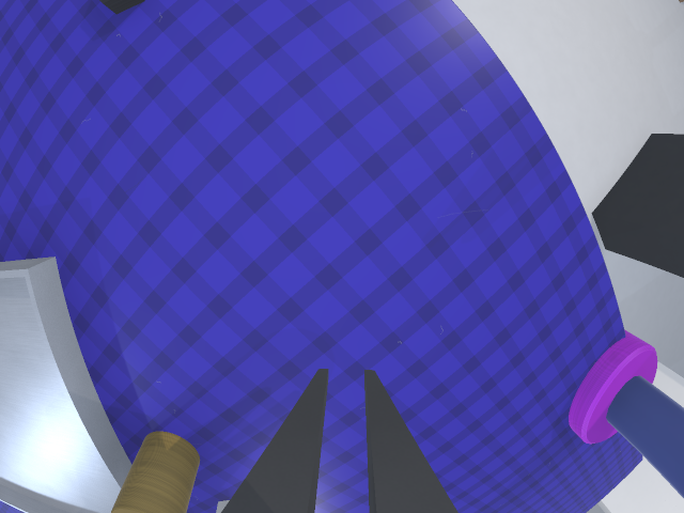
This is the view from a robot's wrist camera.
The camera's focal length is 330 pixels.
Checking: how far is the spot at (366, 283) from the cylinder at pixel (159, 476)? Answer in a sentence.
The 3D distance between the spot at (366, 283) and the cylinder at pixel (159, 476) comes to 14.0 cm.
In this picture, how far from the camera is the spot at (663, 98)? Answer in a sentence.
The depth at the spot at (663, 98) is 93.7 cm.
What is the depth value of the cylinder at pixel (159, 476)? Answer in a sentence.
The photo places the cylinder at pixel (159, 476) at a depth of 12.2 cm.
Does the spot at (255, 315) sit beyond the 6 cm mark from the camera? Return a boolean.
True
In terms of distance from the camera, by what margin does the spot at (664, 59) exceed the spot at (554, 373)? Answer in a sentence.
From the camera, the spot at (664, 59) is more distant than the spot at (554, 373) by 71.2 cm.
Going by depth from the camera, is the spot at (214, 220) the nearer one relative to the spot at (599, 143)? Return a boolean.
True
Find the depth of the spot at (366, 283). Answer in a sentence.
The spot at (366, 283) has a depth from the camera of 14.3 cm.
